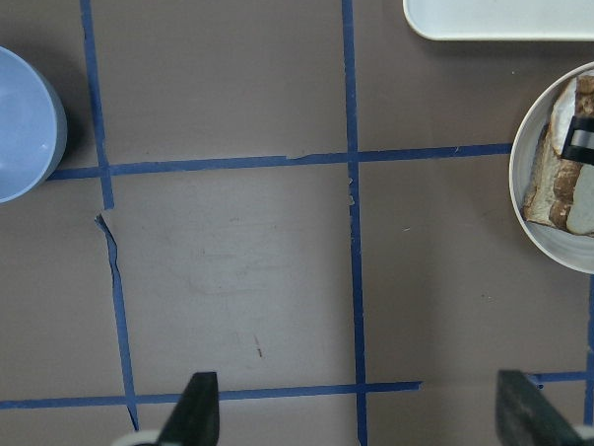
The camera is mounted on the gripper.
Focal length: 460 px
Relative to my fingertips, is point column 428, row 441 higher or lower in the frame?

lower

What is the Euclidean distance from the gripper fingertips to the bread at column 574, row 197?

around 329mm

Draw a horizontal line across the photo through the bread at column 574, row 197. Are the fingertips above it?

no

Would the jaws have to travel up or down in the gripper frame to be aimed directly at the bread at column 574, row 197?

up

